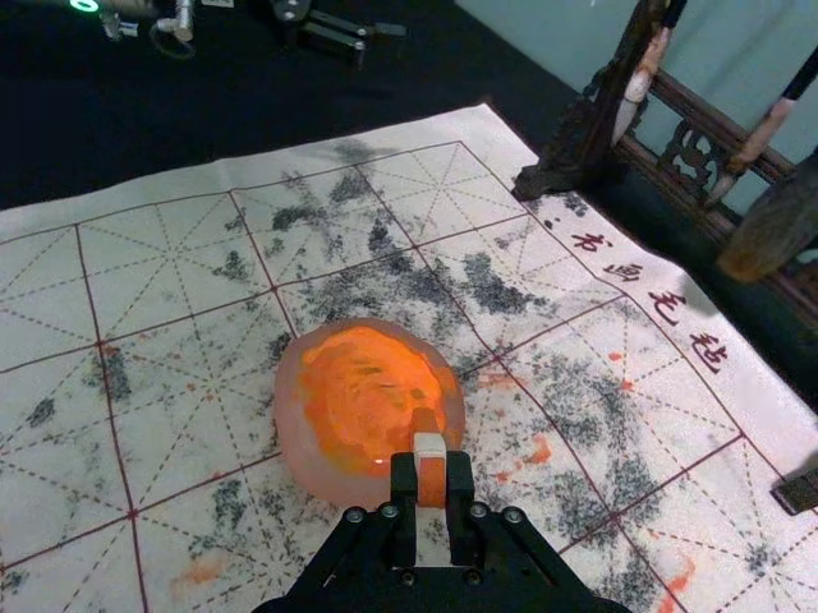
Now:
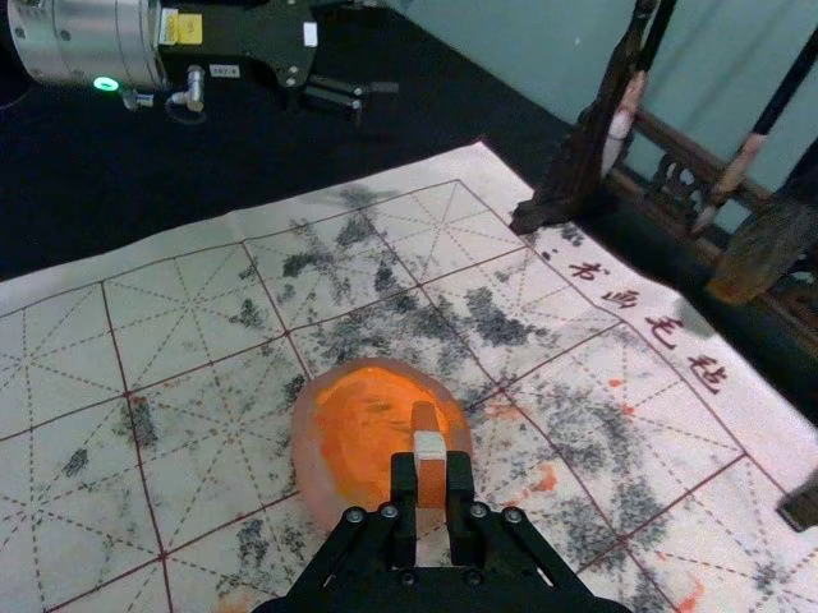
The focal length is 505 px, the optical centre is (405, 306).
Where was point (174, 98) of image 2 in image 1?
[160, 25]
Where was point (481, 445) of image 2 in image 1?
[473, 413]
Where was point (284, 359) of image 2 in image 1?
[270, 315]
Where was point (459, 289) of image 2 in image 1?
[457, 253]
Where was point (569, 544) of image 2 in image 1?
[561, 519]
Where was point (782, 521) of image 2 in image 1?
[777, 504]
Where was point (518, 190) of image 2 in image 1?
[521, 156]
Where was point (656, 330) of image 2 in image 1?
[658, 305]
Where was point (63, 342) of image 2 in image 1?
[31, 286]
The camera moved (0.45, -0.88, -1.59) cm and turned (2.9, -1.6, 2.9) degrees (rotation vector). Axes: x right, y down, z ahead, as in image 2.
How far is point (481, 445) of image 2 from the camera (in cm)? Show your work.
Same point in image 1: (473, 413)
Lens distortion: small
With the camera's turn undone = (473, 413) rotated by (-2.9, 1.6, -2.9) degrees = (494, 437)
Disparity in x = 494 - 481 = 13 px
Pixels from centre = 494 - 405 = 89 px
Depth = (focal length * move right - pixels from centre * move ahead) / disparity = (505 * 0.45 - 89 * (-1.59)) / 13 = (227.25 - (-141.51)) / 13 = 368.76 / 13 = 28.4 cm
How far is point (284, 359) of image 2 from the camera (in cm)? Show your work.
Same point in image 1: (270, 315)
Lens distortion: small
With the camera's turn undone = (270, 315) rotated by (-2.9, 1.6, -2.9) degrees = (286, 347)
Disparity in y = 347 - 359 = -12 px
Pixels from centre = 347 - 306 = 41 px
Depth = (focal length * move down - pixels from centre * move ahead) / disparity = (505 * (-0.88) - 41 * (-1.59)) / (-12) = (-444.4 - (-65.19)) / (-12) = -379.21 / (-12) = 31.6 cm
